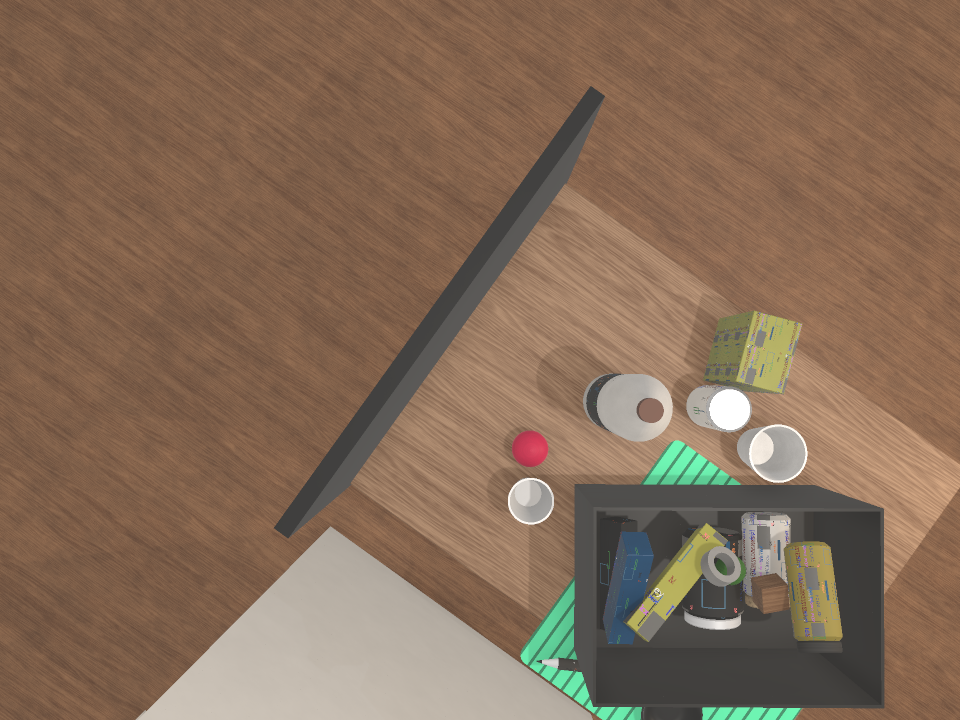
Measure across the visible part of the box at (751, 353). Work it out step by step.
True span ≈ 11.0 cm
Edges: (742, 390), (762, 313)
Span in pixels = √((762 - 742)² + (390 - 313)²) = 80 px
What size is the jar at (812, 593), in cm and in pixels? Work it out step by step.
True span ≈ 14.0 cm
Edges: (806, 542), (820, 652)
Span in pixels = √((820 - 806)² + (652 - 542)²) = 111 px
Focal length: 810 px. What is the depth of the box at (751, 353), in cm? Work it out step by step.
Depth = focal length × true span / span in pixels = 810 × 11.0 / 80 = 111.4 cm
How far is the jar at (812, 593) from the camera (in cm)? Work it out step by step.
Depth = focal length × true span / span in pixels = 810 × 14.0 / 111 = 102.2 cm
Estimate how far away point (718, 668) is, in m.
1.188
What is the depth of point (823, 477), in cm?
128.3
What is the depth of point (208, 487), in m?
2.080
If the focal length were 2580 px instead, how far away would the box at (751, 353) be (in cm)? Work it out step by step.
Depth = focal length × true span / span in pixels = 2580 × 11.0 / 80 = 354.8 cm
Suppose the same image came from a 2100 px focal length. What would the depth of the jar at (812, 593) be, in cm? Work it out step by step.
Depth = focal length × true span / span in pixels = 2100 × 14.0 / 111 = 264.9 cm
